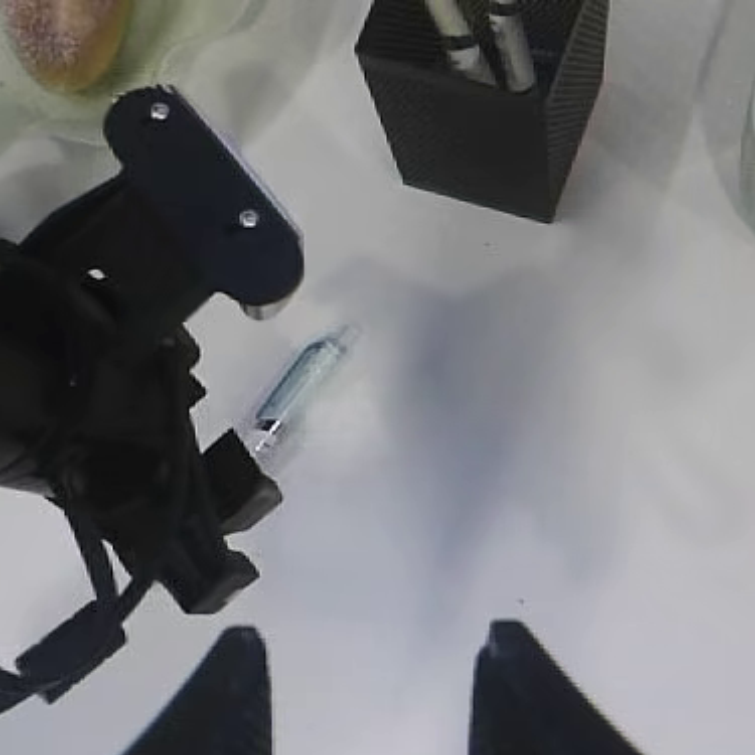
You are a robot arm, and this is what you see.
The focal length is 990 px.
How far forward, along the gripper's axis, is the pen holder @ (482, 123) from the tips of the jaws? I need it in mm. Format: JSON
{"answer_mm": 280}
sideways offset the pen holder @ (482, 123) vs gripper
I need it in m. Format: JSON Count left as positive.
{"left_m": -0.049}
